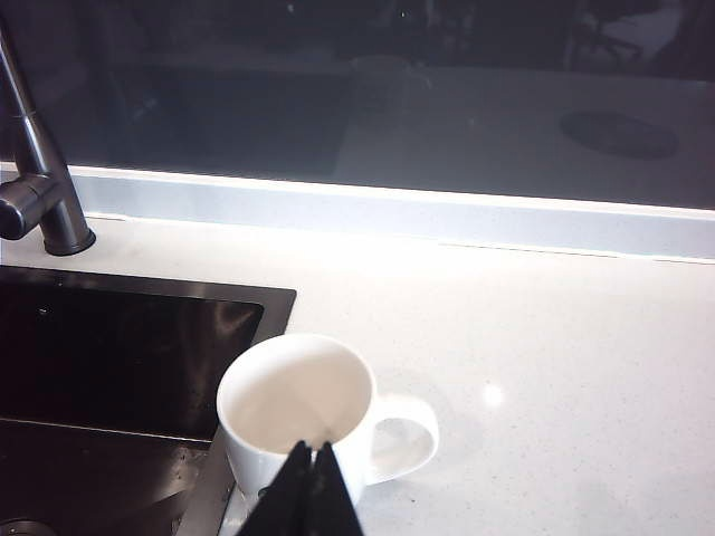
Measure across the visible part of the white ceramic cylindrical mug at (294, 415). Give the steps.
Physical span ≈ 12.3 cm
Opposite edges: (218, 410), (437, 426)
Span in pixels = sqrt((437 - 218)^2 + (426 - 410)^2) = 220 px
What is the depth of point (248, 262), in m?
0.52
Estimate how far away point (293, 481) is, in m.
0.08
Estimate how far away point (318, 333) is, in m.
0.44
